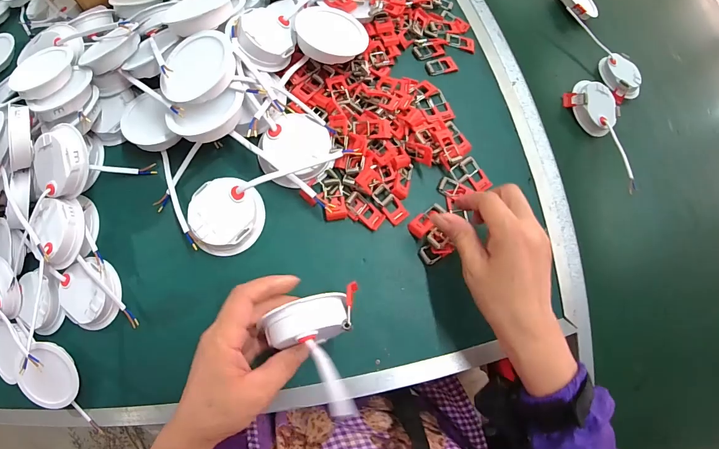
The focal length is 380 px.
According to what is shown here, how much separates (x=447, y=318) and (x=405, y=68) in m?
0.26

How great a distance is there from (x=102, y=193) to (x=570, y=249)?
19.50 inches

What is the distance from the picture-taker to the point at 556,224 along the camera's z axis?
36.5 centimetres

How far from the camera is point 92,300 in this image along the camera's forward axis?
0.915 ft

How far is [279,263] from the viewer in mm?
327

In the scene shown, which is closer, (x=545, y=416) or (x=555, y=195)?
(x=545, y=416)

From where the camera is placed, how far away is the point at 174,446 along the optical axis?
0.21 metres

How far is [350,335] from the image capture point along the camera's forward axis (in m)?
0.32

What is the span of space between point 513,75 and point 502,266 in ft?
0.87

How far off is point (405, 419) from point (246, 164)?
0.29 metres

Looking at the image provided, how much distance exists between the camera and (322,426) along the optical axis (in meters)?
0.34

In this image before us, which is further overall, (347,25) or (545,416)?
(347,25)

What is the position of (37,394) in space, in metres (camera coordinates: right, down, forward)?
(-0.302, 0.158, 0.237)

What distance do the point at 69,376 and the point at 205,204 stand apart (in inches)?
8.35

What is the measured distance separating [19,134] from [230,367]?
0.27 metres

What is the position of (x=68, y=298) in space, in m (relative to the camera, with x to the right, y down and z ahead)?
(-0.274, 0.066, 0.279)

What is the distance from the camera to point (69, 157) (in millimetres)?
246

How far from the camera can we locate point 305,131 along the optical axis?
1.092ft

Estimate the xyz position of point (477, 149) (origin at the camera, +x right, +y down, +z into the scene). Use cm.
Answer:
(12.1, -7.7, 37.0)

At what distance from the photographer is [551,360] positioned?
0.25m

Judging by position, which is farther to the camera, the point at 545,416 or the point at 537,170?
the point at 537,170
